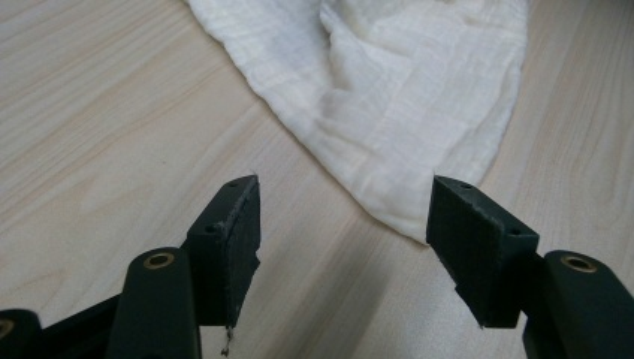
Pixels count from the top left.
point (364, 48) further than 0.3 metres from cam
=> Nope.
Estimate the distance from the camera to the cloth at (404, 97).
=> 0.165 metres.
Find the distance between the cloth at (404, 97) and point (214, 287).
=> 0.135 metres.
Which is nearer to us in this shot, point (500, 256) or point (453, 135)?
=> Point (500, 256).
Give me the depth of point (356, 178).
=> 0.142 metres.
